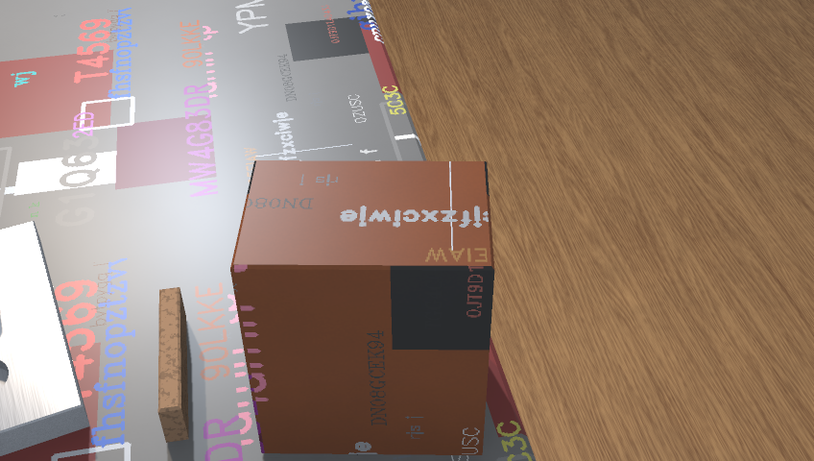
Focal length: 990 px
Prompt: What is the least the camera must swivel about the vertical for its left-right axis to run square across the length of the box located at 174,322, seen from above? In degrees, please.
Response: 10

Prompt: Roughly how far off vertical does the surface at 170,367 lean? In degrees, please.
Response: 90

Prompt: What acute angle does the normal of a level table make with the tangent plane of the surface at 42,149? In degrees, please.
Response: 90

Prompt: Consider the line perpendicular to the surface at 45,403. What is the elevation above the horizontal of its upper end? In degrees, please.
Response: 90

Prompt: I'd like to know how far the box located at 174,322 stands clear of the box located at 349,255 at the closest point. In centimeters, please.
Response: 2.3

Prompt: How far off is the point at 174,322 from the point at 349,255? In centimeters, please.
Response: 9.3

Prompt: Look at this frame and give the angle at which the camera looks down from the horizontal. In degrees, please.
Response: 41

